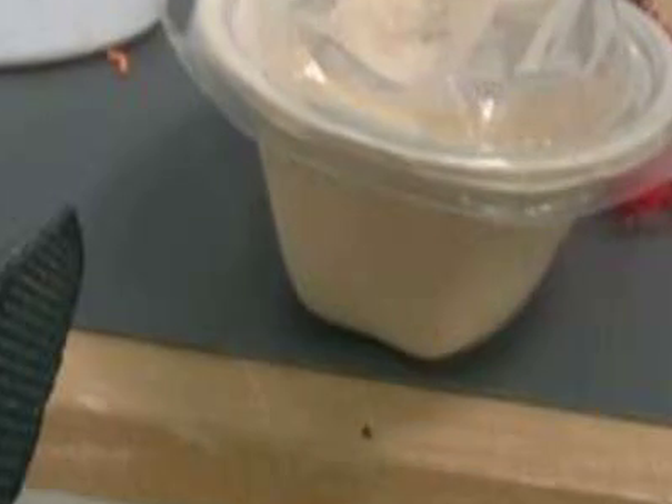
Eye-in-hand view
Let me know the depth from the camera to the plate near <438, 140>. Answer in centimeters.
About 18.2cm.
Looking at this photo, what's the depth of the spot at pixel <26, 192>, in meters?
0.272m from the camera.
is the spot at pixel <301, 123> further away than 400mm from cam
No
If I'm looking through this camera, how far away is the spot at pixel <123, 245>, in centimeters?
It's roughly 25.7cm from the lens.
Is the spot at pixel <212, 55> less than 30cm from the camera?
Yes
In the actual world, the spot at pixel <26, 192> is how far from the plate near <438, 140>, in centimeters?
That's roughly 15.3cm.
